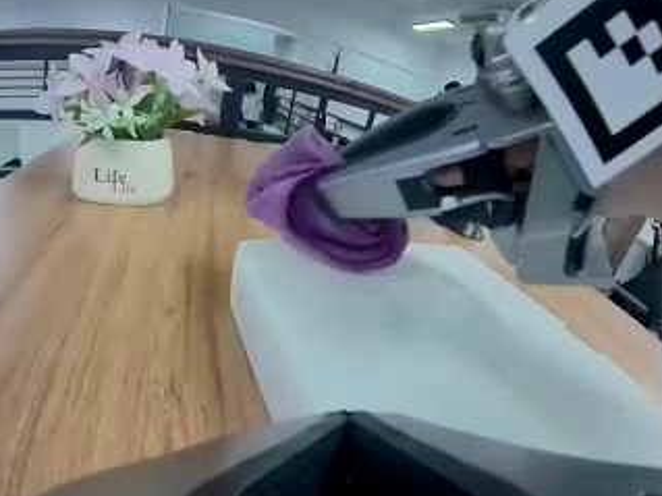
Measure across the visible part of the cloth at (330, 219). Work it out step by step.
True size ≈ 10.4 cm
Edges: (269, 158), (380, 269)
Apparent size = √((380 - 269)² + (269 - 158)²) = 157 px
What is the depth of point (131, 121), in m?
0.271
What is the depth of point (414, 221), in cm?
58.0
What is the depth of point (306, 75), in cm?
89.9
